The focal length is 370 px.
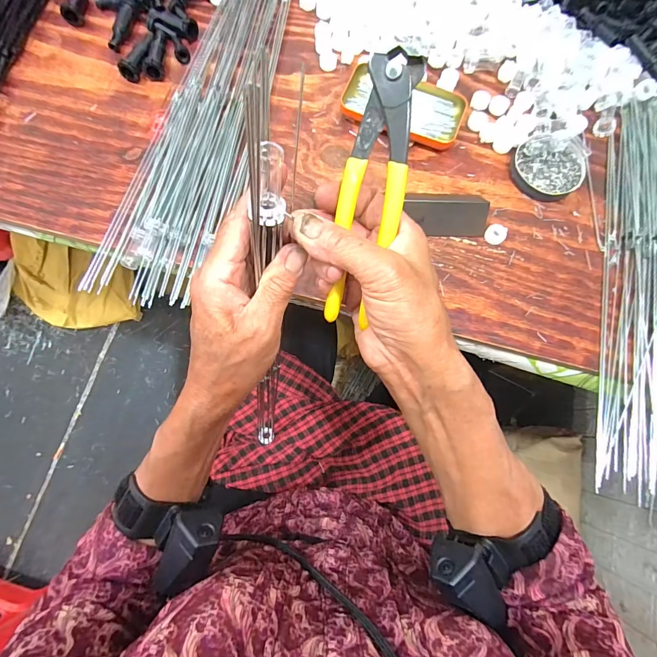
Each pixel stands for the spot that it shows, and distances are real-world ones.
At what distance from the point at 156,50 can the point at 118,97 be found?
74 millimetres

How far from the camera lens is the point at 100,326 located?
1113 mm

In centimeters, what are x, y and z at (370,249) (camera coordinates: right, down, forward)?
(2.4, -4.5, 20.8)

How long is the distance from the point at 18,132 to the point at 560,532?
2.238 feet

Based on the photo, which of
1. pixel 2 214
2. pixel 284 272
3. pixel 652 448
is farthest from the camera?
pixel 2 214

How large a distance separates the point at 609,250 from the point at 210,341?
0.451m

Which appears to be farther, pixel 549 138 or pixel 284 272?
pixel 549 138

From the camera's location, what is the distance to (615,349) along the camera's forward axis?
39.1cm

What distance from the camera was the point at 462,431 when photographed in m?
0.240

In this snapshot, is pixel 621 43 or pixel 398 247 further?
pixel 621 43

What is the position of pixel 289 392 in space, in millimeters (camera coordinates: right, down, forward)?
(-57, 94, 535)

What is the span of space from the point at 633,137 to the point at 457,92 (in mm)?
218

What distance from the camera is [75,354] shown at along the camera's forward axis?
3.638 ft

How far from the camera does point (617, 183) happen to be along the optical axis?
43.9cm

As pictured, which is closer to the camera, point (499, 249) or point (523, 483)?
point (523, 483)

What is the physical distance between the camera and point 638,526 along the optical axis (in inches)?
31.81

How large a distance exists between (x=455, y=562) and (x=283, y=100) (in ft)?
1.688

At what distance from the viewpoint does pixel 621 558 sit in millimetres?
835

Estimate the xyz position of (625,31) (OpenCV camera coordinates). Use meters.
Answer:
(0.371, -0.371, 0.458)

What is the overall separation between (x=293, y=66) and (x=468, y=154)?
25.3cm

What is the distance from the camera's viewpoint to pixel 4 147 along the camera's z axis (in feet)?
1.442

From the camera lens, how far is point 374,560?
0.322 meters

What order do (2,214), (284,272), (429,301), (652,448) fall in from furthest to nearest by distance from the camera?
(2,214), (652,448), (284,272), (429,301)
